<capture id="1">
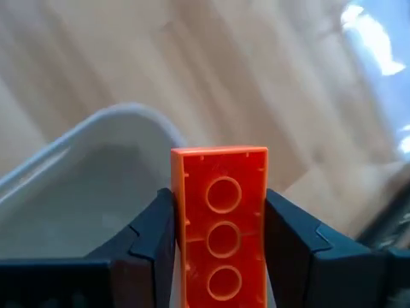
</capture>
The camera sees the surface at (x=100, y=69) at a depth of 0.194 meters.
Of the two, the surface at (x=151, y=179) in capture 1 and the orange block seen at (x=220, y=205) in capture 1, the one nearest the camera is the orange block seen at (x=220, y=205) in capture 1.
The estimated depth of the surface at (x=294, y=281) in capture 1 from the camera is 0.067 meters.
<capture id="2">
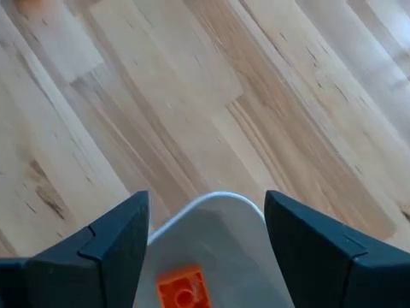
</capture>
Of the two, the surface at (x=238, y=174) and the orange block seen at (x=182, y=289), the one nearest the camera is the orange block seen at (x=182, y=289).
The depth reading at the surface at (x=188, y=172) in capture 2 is 0.225 meters.
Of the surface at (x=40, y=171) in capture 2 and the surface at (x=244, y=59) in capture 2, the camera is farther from the surface at (x=244, y=59) in capture 2.
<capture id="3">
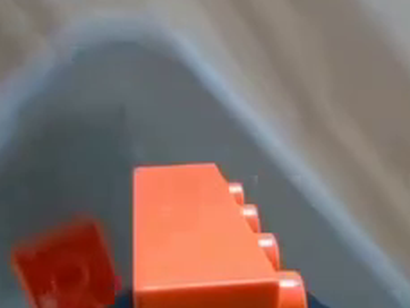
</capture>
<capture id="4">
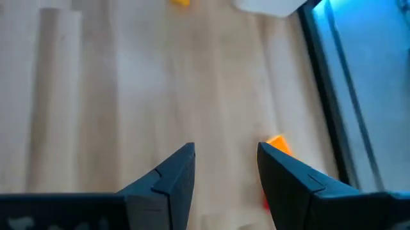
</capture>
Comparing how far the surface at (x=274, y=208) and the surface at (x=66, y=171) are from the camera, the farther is the surface at (x=66, y=171).
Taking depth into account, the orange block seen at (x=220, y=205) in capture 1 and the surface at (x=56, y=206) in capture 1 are 0.139 meters apart.
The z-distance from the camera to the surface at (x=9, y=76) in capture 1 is 0.171 meters.
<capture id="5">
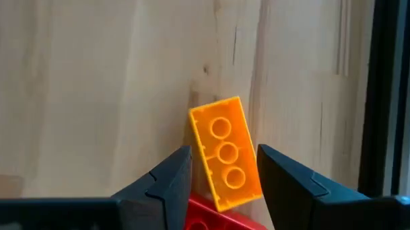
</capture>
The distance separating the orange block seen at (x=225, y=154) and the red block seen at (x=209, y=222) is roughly 0.041 meters.
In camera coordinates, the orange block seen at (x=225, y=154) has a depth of 0.131 meters.
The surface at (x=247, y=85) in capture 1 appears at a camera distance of 0.239 meters.
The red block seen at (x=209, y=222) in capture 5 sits 0.129 meters from the camera.
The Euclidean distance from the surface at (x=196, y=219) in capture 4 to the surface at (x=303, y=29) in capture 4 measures 0.386 meters.
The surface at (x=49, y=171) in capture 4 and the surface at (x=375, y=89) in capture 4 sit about 2.289 meters from each other.
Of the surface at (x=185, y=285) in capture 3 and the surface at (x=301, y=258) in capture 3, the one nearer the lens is the surface at (x=185, y=285) in capture 3.
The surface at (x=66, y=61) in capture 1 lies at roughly 0.185 meters from the camera.
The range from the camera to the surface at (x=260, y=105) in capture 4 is 0.323 meters.
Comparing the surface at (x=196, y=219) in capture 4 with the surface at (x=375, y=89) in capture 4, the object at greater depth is the surface at (x=375, y=89) in capture 4.
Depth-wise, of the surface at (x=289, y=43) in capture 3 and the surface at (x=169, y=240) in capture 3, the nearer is the surface at (x=169, y=240) in capture 3.
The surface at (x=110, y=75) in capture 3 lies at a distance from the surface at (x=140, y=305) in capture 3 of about 0.164 meters.
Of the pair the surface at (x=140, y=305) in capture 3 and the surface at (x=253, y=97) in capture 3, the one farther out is the surface at (x=253, y=97) in capture 3.
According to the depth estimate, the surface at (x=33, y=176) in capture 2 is 0.202 meters from the camera.
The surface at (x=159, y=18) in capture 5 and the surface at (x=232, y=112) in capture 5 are 0.086 meters apart.
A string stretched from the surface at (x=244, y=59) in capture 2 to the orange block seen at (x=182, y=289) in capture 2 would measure 0.194 meters.
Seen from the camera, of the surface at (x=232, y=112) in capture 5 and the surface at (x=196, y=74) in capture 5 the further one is the surface at (x=196, y=74) in capture 5.
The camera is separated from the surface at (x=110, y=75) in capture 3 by 0.229 meters.
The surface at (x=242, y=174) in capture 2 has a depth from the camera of 0.232 meters.
